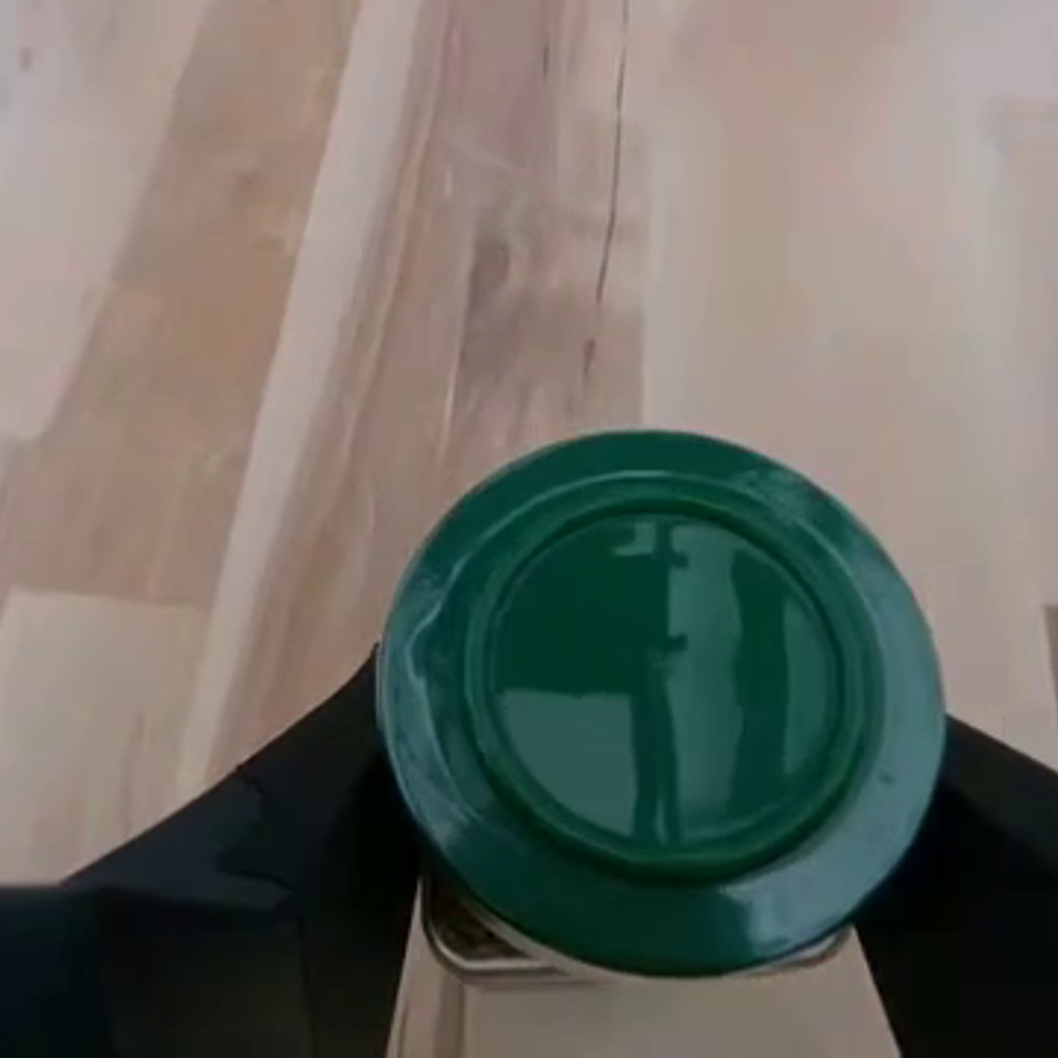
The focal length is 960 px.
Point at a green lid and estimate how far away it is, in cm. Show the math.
Pixel: (659, 692)
Opposite edges: (377, 705), (941, 705)
Size in pixels = 941 − 377 = 564 px
True size ≈ 4.4 cm
Distance = focal length × true size / size in pixels = 960 × 4.4 / 564 = 7.5 cm
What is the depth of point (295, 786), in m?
0.072
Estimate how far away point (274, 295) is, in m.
0.235
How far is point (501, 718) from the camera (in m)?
0.072
